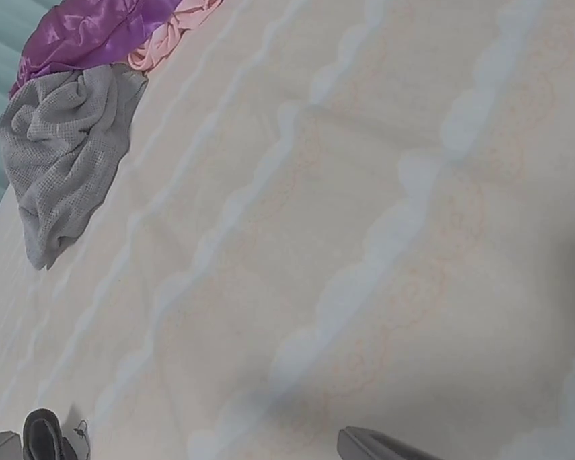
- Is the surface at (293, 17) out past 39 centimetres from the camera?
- Nope.
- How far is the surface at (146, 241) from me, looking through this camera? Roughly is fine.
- 21 centimetres.
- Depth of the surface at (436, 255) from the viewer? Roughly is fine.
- 11 centimetres.
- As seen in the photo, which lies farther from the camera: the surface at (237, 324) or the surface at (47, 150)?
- The surface at (47, 150).
